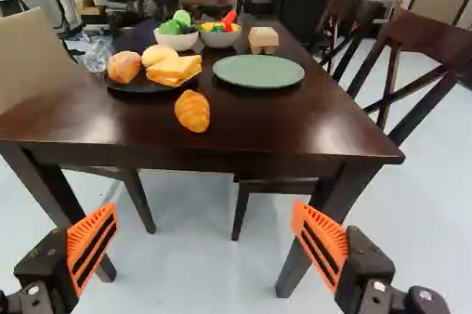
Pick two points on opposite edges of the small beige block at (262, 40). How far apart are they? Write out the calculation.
Physical span ≈ 10.1 cm
Opposite edges: (248, 40), (278, 40)
Span in pixels = 278 − 248 = 30 px
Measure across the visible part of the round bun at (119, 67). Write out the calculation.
Physical span ≈ 8.9 cm
Opposite edges: (107, 67), (140, 67)
Span in pixels = 140 − 107 = 33 px
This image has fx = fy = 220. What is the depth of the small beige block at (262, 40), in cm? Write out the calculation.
Depth = focal length × physical span / span in pixels = 220 × 10.1 / 30 = 74.1 cm
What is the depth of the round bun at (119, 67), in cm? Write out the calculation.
Depth = focal length × physical span / span in pixels = 220 × 8.9 / 33 = 59.3 cm
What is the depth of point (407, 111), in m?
1.914
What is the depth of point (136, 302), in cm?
82.4
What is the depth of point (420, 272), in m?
0.883
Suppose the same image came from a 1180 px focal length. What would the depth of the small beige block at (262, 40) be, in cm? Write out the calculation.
Depth = focal length × physical span / span in pixels = 1180 × 10.1 / 30 = 397.3 cm
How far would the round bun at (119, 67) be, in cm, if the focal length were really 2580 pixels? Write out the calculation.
Depth = focal length × physical span / span in pixels = 2580 × 8.9 / 33 = 695.8 cm
